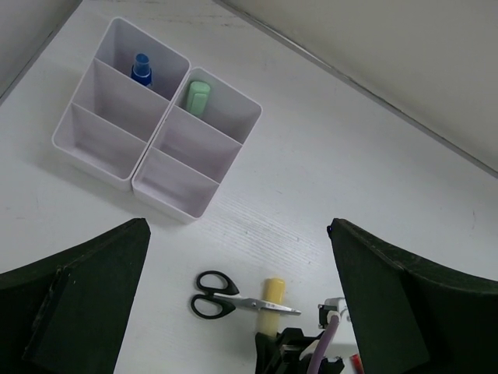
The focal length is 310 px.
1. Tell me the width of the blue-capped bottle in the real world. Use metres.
about 0.022 m
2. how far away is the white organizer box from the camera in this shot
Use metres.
about 0.381 m
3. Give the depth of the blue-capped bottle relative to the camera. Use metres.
about 0.335 m
